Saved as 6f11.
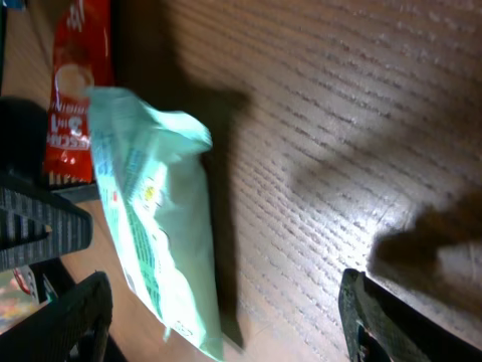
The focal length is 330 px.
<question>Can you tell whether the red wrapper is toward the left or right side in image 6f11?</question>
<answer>left</answer>
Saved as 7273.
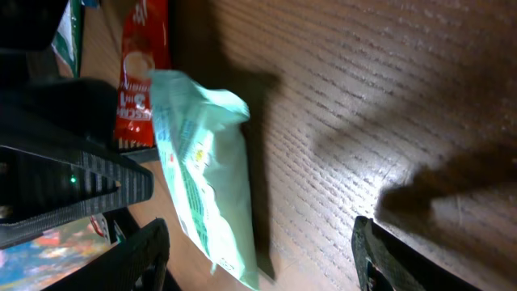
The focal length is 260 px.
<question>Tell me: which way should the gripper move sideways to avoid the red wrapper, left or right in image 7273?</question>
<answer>right</answer>
